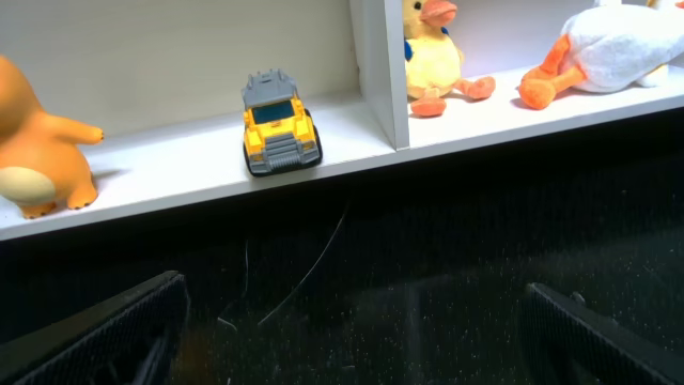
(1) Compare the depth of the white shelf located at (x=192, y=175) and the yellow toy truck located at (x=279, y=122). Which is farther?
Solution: the white shelf
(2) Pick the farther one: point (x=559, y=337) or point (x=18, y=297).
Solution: point (x=18, y=297)
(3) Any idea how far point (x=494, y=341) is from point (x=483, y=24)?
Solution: around 0.337 m
